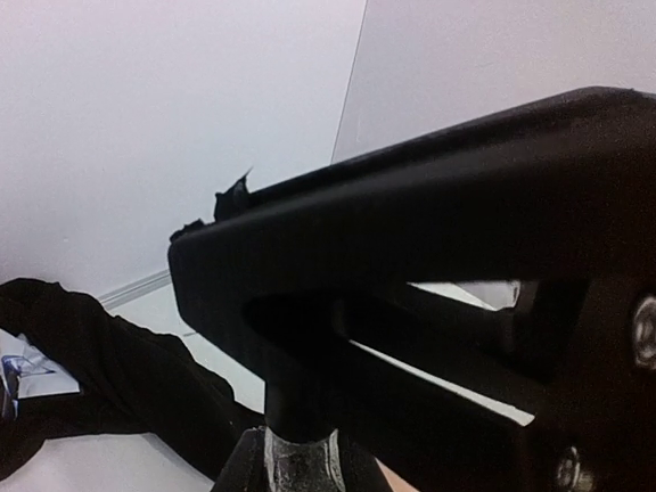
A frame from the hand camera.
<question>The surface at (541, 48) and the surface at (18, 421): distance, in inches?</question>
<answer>32</answer>
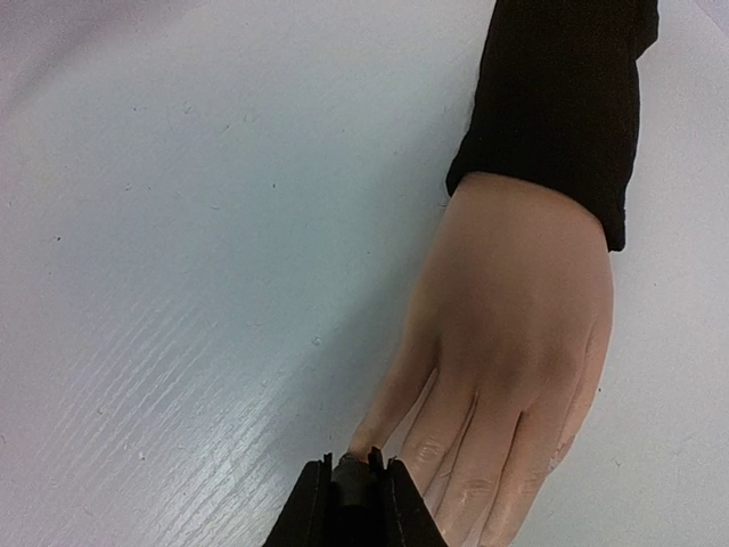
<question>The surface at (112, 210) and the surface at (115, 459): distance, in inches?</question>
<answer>4</answer>
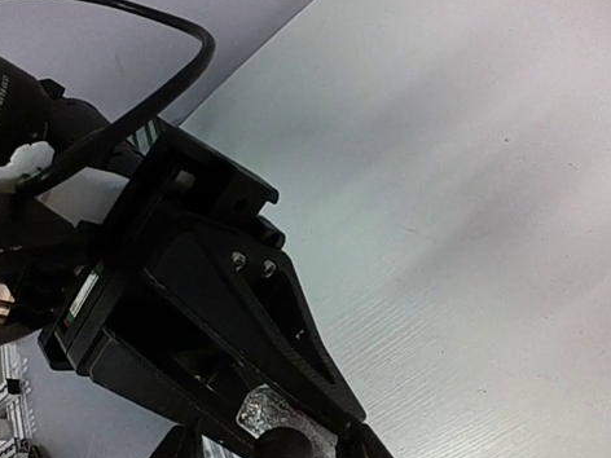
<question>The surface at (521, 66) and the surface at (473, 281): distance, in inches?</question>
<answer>8</answer>
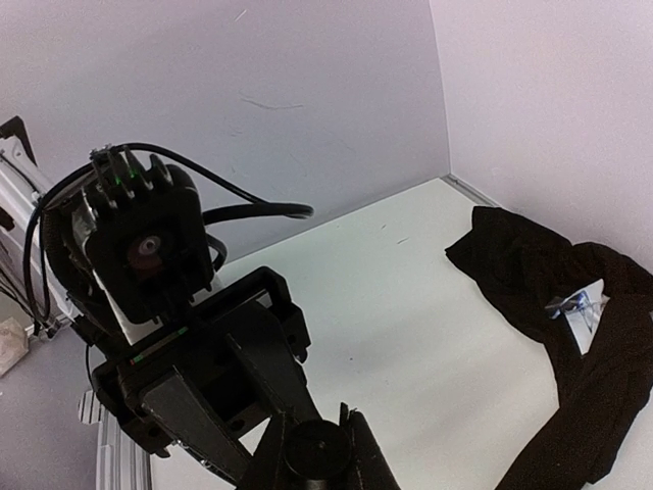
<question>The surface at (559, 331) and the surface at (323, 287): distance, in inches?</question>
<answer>15</answer>
